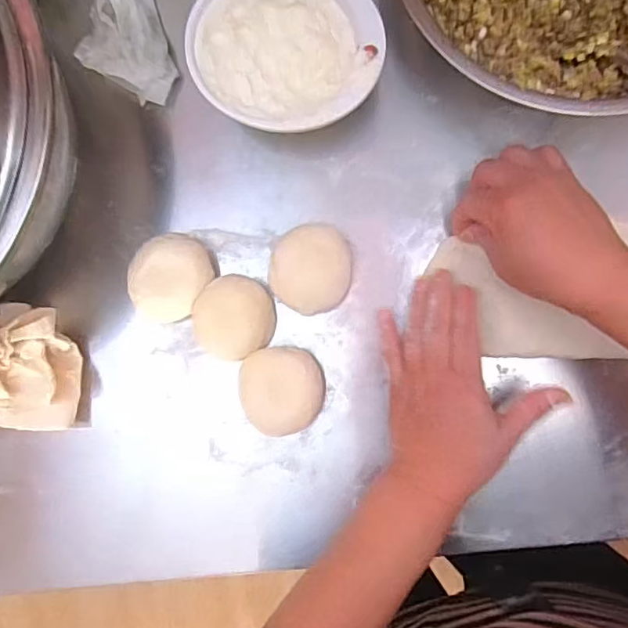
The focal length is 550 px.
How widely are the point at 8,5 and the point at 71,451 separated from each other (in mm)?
354

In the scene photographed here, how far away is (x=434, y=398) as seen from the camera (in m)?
0.376

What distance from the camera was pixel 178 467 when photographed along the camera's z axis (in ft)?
1.881

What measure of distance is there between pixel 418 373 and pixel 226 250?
18.4 centimetres

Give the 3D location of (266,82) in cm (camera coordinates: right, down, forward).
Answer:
(-3.5, -17.2, 40.7)

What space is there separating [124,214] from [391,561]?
385mm

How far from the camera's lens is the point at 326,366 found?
442 millimetres

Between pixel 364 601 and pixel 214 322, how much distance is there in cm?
21.9

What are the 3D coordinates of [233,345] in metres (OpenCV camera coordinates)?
(-0.062, 0.024, 0.426)

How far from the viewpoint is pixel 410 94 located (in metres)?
0.437

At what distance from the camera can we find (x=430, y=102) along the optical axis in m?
0.435

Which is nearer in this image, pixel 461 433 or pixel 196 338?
pixel 461 433

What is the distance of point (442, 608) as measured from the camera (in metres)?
0.414

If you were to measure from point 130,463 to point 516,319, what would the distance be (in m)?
0.384

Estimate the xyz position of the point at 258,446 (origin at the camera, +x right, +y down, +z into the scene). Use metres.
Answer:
(-0.045, 0.108, 0.450)

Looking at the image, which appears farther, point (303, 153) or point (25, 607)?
point (25, 607)

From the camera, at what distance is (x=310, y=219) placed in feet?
1.446

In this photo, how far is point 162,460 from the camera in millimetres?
556

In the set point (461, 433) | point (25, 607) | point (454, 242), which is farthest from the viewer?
point (25, 607)

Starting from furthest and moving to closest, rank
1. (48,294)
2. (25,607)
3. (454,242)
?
1. (25,607)
2. (48,294)
3. (454,242)

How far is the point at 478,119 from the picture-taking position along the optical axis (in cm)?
43.0

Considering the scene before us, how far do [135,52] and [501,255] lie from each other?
1.069ft
